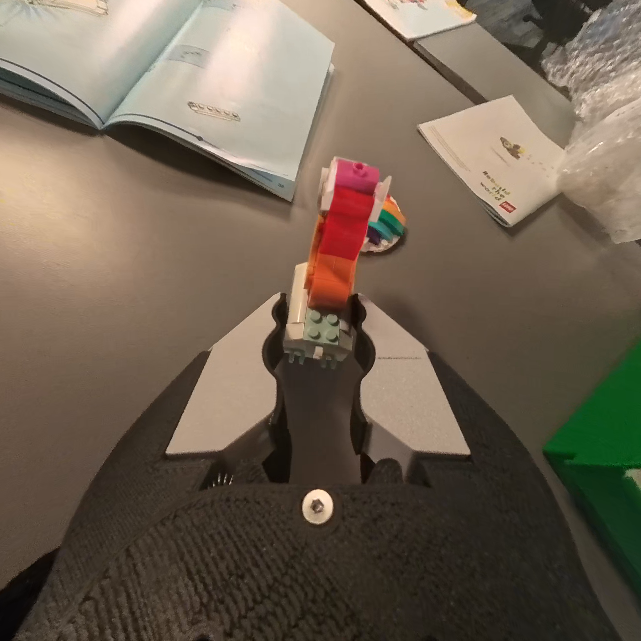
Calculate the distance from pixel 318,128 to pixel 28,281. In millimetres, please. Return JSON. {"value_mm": 214}
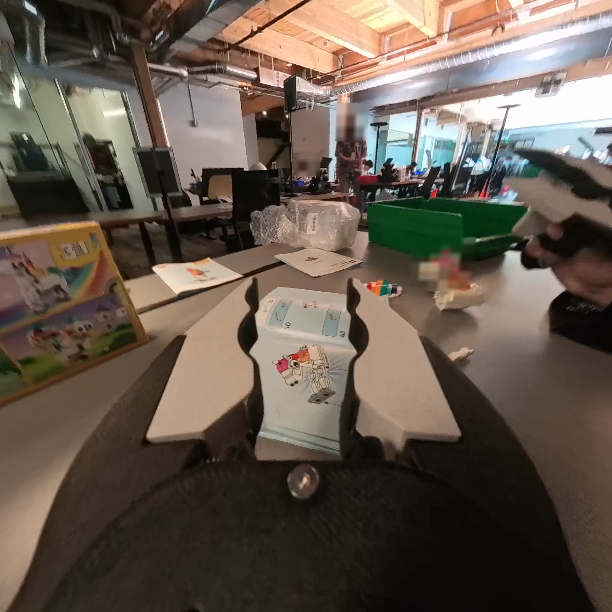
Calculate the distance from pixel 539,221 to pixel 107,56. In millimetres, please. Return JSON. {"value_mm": 5755}
